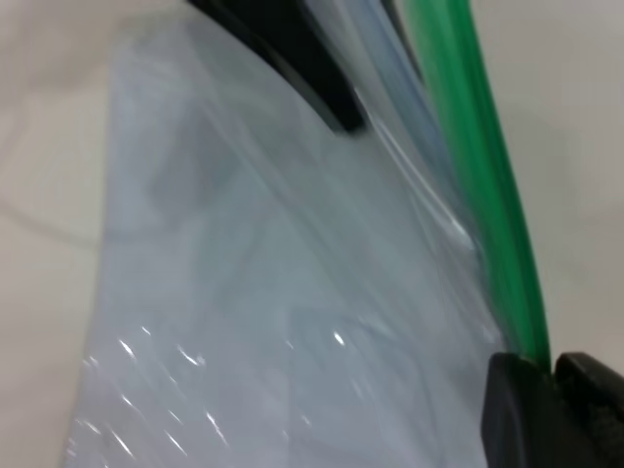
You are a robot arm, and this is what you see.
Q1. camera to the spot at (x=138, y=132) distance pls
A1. Approximately 29.8 cm.

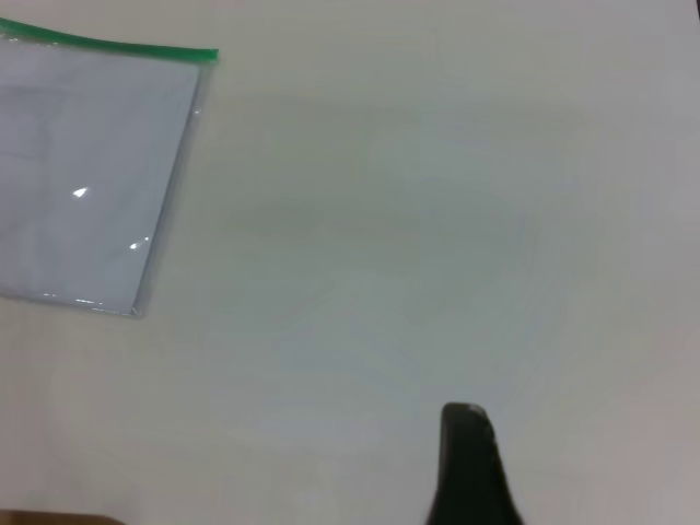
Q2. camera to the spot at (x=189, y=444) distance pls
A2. Approximately 45.6 cm.

